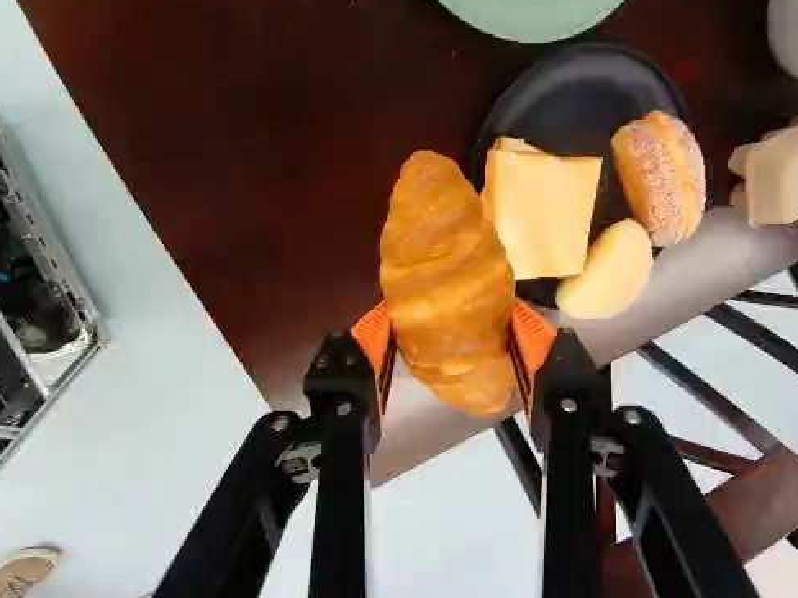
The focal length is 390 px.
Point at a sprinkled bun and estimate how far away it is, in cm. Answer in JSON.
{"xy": [662, 179], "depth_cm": 35.3}
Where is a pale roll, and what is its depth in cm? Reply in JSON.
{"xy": [607, 271], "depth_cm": 37.3}
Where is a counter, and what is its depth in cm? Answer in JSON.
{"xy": [195, 63], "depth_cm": 26.1}
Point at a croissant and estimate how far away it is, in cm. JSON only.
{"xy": [448, 284], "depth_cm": 16.4}
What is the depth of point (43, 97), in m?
0.771
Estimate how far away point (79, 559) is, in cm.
107.5
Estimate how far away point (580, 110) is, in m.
0.366
